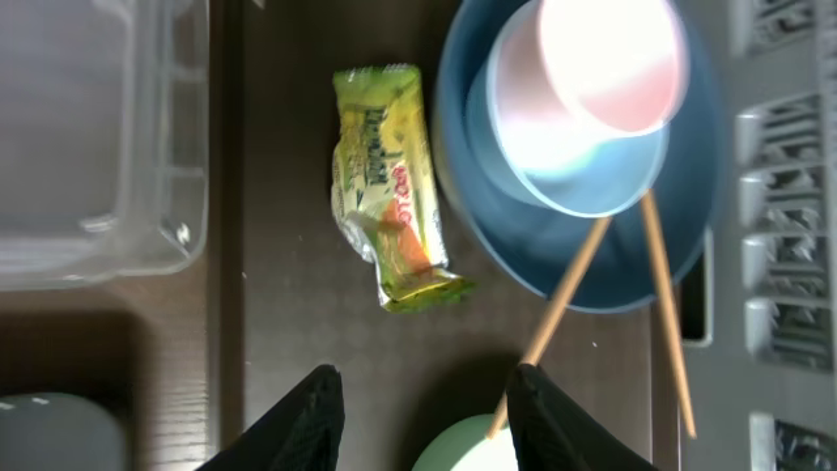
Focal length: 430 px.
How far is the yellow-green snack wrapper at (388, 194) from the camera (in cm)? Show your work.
Physical span ≈ 12.6 cm
Edges: (358, 69), (416, 310)
Span in the image = sqrt((416 - 358)^2 + (310 - 69)^2) = 248 px
Depth = focal length * physical span / span in the image = 430 * 12.6 / 248 = 21.8 cm
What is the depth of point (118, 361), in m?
0.181
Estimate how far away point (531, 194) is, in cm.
21.1
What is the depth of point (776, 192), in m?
0.256
